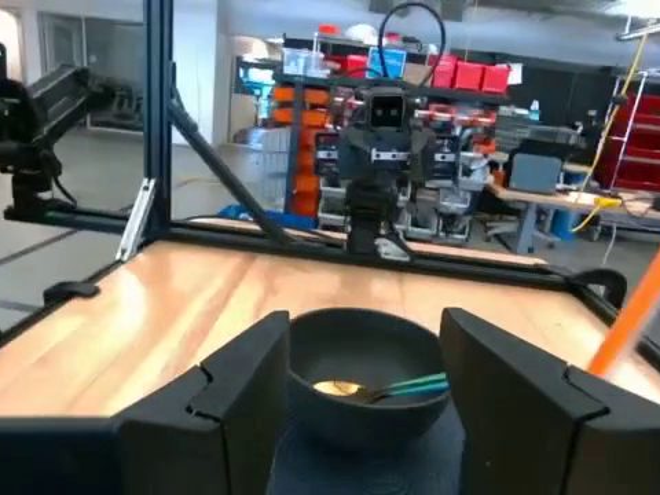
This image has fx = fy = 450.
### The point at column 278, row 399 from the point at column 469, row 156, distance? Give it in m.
2.28 meters

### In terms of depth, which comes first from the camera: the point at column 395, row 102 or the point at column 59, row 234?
The point at column 395, row 102

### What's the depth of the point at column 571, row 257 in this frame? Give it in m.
3.75 meters

